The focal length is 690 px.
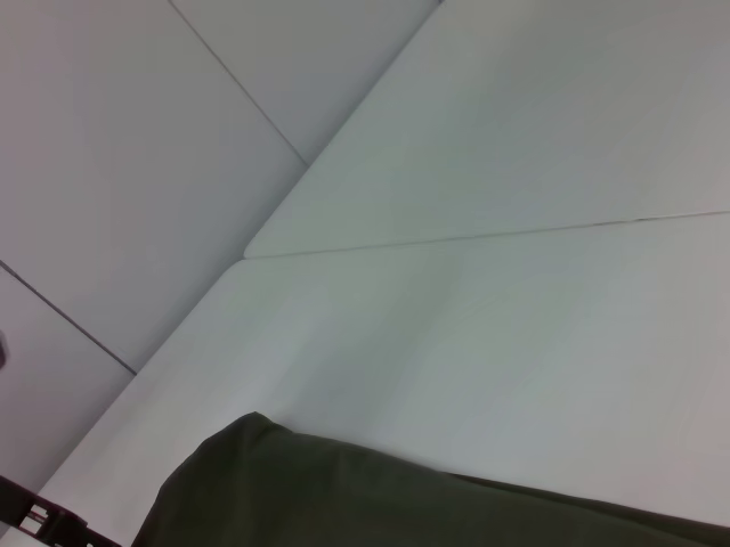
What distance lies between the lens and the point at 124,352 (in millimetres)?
883

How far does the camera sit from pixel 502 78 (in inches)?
31.89

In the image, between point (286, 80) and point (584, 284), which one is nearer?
point (584, 284)

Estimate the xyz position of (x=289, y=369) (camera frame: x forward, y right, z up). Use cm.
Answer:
(63.7, -7.6, -8.7)

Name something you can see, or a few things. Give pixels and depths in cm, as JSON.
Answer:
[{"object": "shirt", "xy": [342, 496], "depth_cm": 44.6}]

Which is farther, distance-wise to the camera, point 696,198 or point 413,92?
point 413,92

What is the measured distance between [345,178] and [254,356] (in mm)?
303

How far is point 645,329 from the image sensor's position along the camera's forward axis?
0.409 meters

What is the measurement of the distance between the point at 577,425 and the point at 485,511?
7.2cm

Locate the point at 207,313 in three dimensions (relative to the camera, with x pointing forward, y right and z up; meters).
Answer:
(0.871, -0.207, -0.048)

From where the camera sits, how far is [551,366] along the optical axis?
1.424 feet

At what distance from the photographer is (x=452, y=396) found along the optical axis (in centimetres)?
47.2

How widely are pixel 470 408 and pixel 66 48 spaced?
0.663m

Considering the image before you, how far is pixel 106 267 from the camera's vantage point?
2.842 feet

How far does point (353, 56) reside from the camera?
1.087 m

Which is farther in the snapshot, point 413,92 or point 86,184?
point 413,92

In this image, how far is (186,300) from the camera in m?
0.933

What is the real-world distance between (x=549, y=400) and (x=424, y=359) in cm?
12.5
